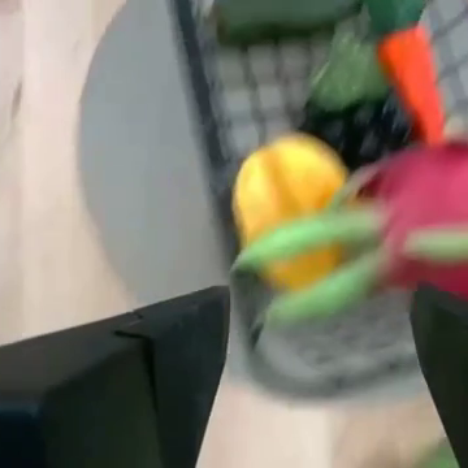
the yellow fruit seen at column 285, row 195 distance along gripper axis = 12.2 centimetres.
